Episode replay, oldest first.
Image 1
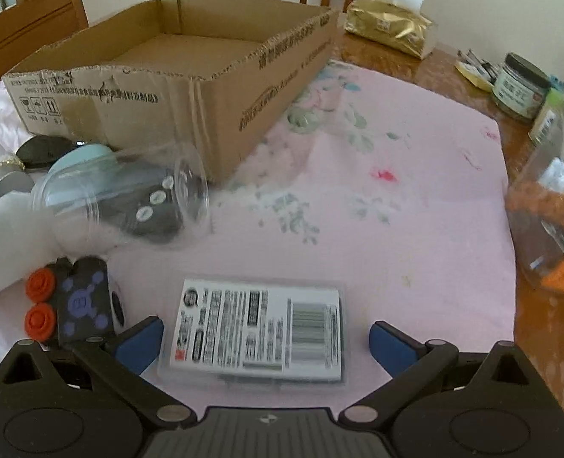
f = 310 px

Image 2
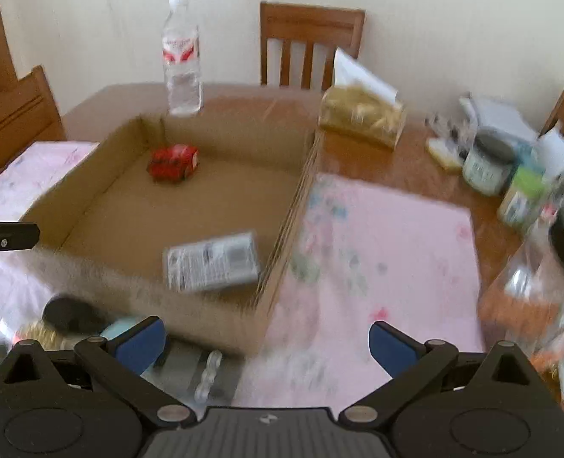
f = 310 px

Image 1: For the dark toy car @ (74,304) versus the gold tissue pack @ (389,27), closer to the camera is the dark toy car.
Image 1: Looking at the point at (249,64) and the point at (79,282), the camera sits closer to the point at (79,282).
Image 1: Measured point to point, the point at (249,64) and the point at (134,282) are 13.8 centimetres apart.
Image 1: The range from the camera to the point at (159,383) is 12.7 centimetres.
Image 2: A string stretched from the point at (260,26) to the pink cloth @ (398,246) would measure 106.1 centimetres.
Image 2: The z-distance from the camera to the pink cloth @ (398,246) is 32.6 centimetres.
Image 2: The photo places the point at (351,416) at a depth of 5.4 centimetres.
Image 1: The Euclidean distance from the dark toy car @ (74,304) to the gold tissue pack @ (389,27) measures 49.4 centimetres.
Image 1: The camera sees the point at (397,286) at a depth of 16.5 centimetres.
